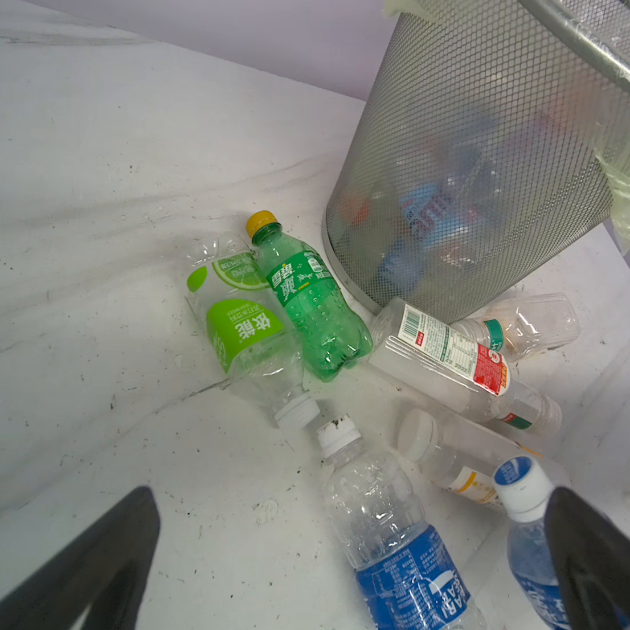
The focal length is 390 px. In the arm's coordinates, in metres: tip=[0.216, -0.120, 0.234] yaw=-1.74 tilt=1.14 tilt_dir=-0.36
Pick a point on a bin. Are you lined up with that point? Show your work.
Bin: at (470, 162)
Going straight down, the gripper lands at: (223, 567)
Gap right in the picture ≈ 0.101 m
Gap up in the picture ≈ 0.214 m
Picture right, in the arm's axes = (cos(yaw), sin(yaw)) = (cos(-1.74), sin(-1.74)) = (-0.168, -0.986)
Picture up, in the arm's axes = (-sin(yaw), cos(yaw)) = (0.986, -0.168)
Move = gap right · picture right + gap up · picture up = 0.101 · (-0.168, -0.986) + 0.214 · (0.986, -0.168) = (0.194, -0.136) m
Target = tip + move = (0.216, -0.120) + (0.194, -0.136) = (0.410, -0.256) m
Length of the move = √(0.194² + (-0.136)²) = 0.237 m
Lined up (within 0.02 m)? 0.237 ≥ 0.02, so no
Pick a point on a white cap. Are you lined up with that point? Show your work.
White cap: at (522, 490)
Going straight down, the gripper lands at: (223, 567)
Gap right in the picture ≈ 0.158 m
Gap up in the picture ≈ 0.033 m
Picture right, in the arm's axes = (cos(yaw), sin(yaw)) = (cos(-1.74), sin(-1.74)) = (-0.168, -0.986)
Picture up, in the arm's axes = (-sin(yaw), cos(yaw)) = (0.986, -0.168)
Move = gap right · picture right + gap up · picture up = 0.158 · (-0.168, -0.986) + 0.033 · (0.986, -0.168) = (0.006, -0.161) m
Target = tip + move = (0.216, -0.120) + (0.006, -0.161) = (0.222, -0.281) m
Length of the move = √(0.006² + (-0.161)²) = 0.161 m
Lined up (within 0.02 m)? 0.161 ≥ 0.02, so no
